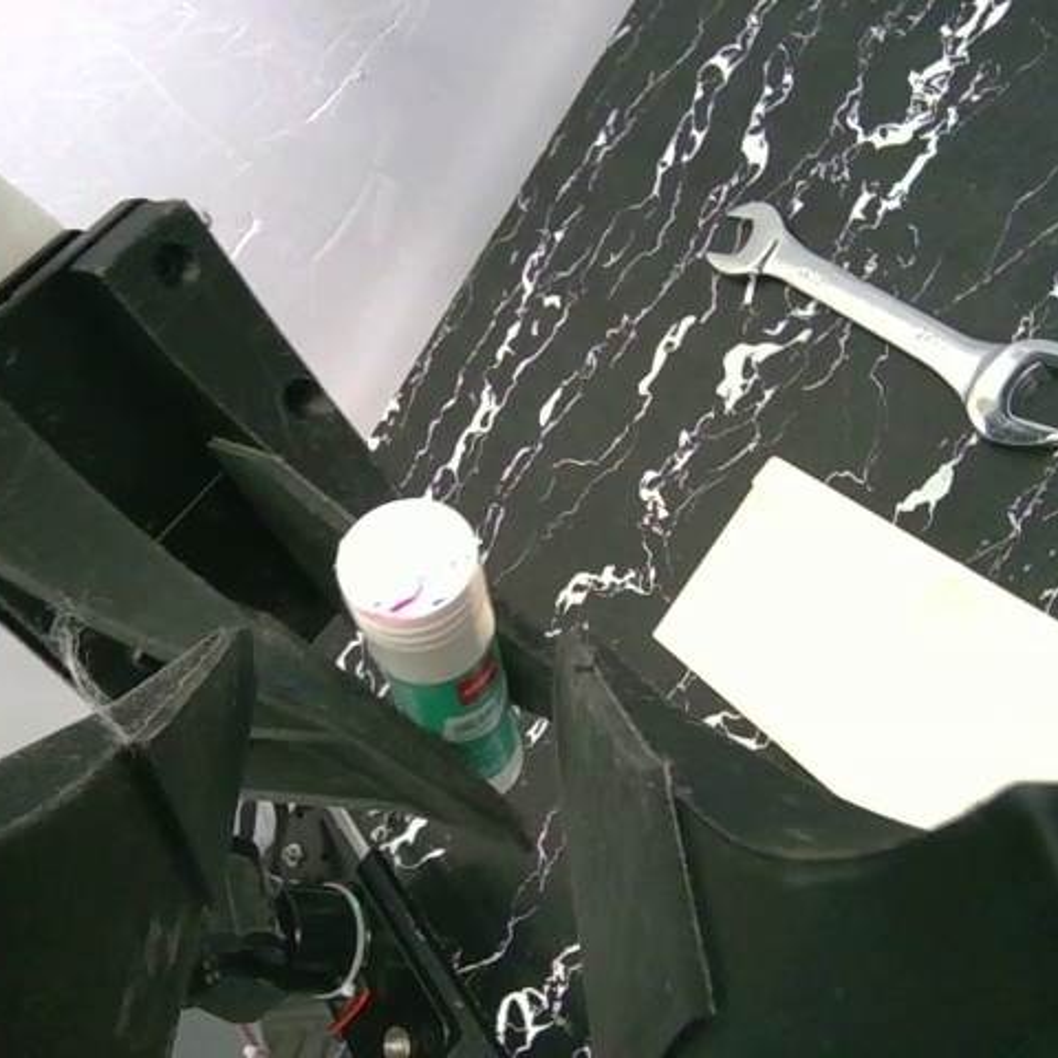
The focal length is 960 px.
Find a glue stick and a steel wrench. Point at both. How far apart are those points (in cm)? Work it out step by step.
Glue stick: at (411, 578), depth ≈ 13.4 cm
Steel wrench: at (981, 369), depth ≈ 41.1 cm
Gap in the image plane ≈ 24.9 cm
Depth gap = 41.1 - 13.4 = 27.7 cm
Straight-line distance = √(gap in the image plane² + depth gap²) = √(24.9² + 27.7²) = 37.2 cm
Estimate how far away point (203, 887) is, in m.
0.11
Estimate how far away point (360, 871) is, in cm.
58.7
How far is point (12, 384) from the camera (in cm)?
16.4
